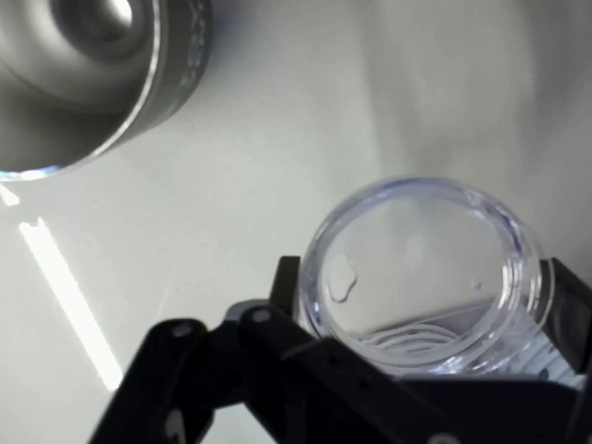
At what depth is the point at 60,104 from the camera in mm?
177

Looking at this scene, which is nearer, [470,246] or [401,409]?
[401,409]

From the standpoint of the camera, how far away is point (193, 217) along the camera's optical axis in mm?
242

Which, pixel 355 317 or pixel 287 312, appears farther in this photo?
pixel 355 317

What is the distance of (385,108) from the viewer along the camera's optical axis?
22.8 cm

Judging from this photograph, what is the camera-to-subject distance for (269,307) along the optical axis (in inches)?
4.73

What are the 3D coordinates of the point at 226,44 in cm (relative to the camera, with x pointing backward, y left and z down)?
(-21.0, 3.2, -8.1)

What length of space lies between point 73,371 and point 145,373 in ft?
0.70

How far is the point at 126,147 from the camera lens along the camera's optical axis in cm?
22.5

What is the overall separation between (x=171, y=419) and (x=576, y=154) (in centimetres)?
25.5

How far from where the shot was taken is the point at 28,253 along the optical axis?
0.24 metres

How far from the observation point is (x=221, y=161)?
231mm

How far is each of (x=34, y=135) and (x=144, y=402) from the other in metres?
0.10

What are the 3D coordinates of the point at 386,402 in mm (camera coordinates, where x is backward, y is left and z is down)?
(-77, -16, 31)

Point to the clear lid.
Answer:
[419,266]

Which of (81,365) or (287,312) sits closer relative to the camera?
(287,312)

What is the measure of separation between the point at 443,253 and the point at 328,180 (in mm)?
86

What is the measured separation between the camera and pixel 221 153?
0.753 ft
